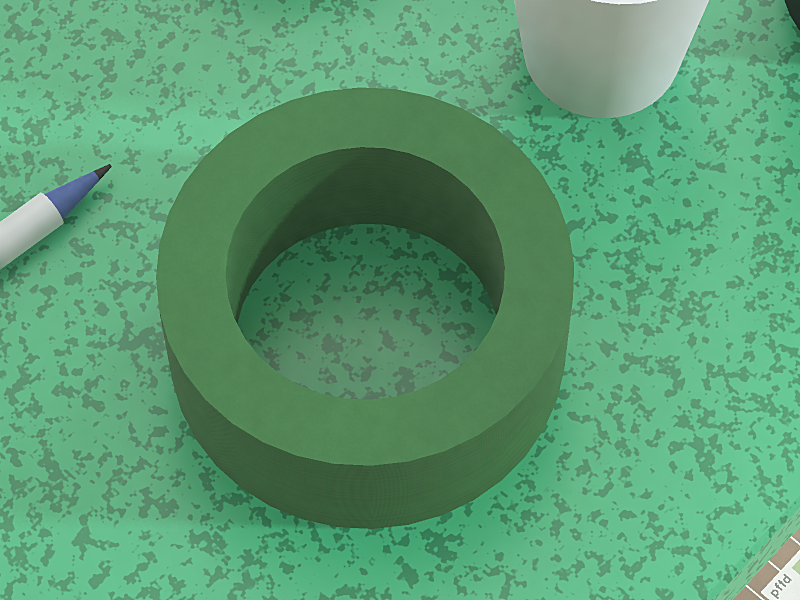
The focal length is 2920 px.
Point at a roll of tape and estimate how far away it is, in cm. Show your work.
Location: (355, 182)
Endpoints: (352, 527), (374, 88)
Apparent size = √((374 − 352)² + (527 − 88)²) = 440 px
Real size ≈ 12.3 cm
Distance from the camera = focal length × real size ÷ apparent size = 2920 × 12.3 ÷ 440 = 81.6 cm
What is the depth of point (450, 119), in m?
0.81
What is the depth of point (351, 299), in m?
0.84
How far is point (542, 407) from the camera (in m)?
0.81
